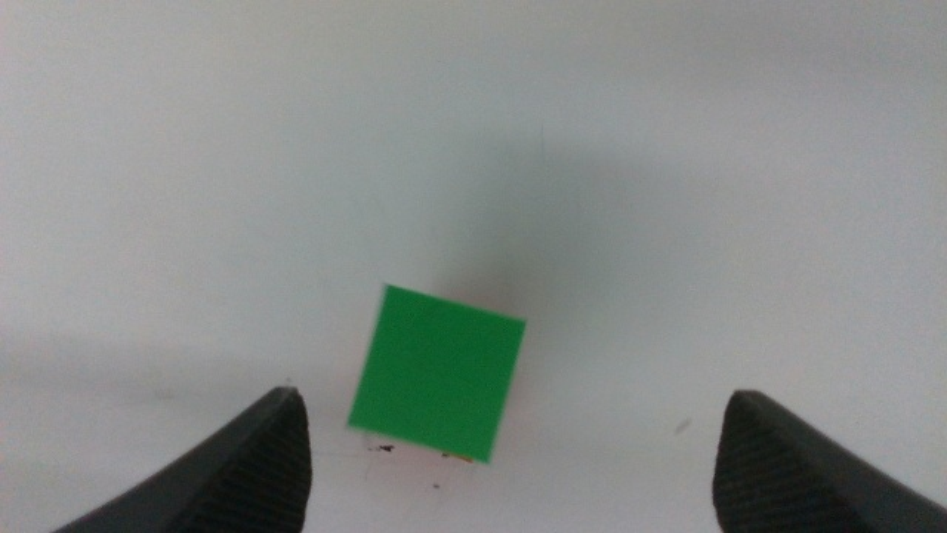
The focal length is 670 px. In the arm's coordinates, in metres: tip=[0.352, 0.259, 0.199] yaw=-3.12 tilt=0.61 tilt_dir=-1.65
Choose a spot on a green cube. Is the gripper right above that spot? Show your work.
Green cube: pixel (440, 372)
Spot straight below the gripper: (472, 447)
Offset right in the picture ≈ -0.011 m
Offset up in the picture ≈ 0.022 m
Picture right, in the arm's axes = (cos(yaw), sin(yaw)) = (cos(-3.12), sin(-3.12)) = (-1.000, -0.022)
Picture up, in the arm's axes = (-sin(yaw), cos(yaw)) = (0.022, -1.000)
Move = offset right × picture right + offset up × picture up = -0.011 × (-1.000, -0.022) + 0.022 × (0.022, -1.000) = (0.011, -0.022) m
New position = tip + move = (0.352, 0.259) + (0.011, -0.022) = (0.363, 0.237) m
Length of the move = √(0.011² + (-0.022)²) = 0.025 m
Lined up (within 0.02 m)? 0.025 ≥ 0.02, so no
